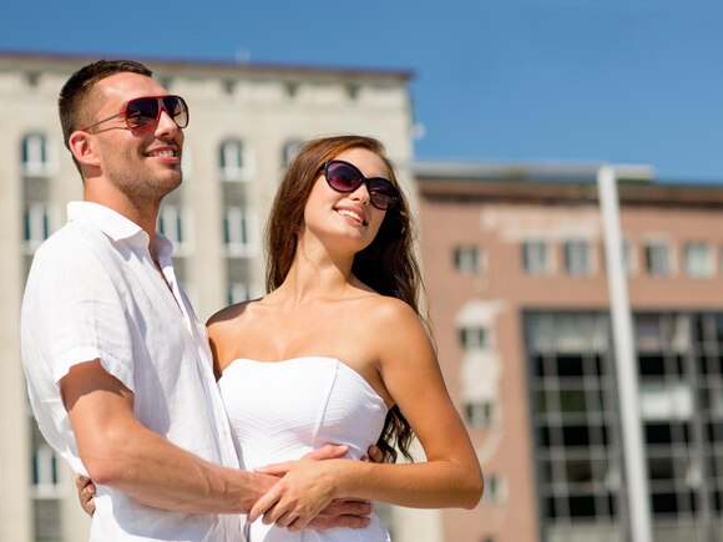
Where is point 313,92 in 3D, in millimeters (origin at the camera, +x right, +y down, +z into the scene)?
(-2062, -7660, 64300)

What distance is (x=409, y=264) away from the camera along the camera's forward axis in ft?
16.3

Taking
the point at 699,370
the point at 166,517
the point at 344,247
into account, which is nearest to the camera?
the point at 166,517

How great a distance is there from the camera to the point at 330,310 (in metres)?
4.47

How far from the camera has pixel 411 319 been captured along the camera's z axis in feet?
14.3

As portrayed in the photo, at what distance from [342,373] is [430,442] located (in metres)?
0.32

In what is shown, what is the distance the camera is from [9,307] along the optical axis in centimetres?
5775

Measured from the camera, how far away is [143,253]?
13.2 ft

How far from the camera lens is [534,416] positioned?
64113mm

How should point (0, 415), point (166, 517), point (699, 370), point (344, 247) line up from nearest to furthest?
point (166, 517) < point (344, 247) < point (0, 415) < point (699, 370)

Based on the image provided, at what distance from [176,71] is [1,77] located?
7.23 meters

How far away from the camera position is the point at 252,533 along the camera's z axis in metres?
4.04

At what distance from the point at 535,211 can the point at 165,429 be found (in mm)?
64466

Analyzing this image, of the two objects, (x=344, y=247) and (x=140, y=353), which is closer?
(x=140, y=353)

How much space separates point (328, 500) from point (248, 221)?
192ft

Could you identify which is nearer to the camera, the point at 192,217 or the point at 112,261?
the point at 112,261

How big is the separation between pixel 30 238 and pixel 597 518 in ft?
88.3

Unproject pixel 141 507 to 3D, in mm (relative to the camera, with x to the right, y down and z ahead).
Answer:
(-540, 582, 3672)

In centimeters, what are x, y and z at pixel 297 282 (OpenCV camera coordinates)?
(-20, 4, 471)

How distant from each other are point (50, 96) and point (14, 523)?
56.2 feet

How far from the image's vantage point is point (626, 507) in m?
65.5

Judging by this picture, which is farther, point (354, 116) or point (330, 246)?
point (354, 116)

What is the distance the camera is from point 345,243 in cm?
463
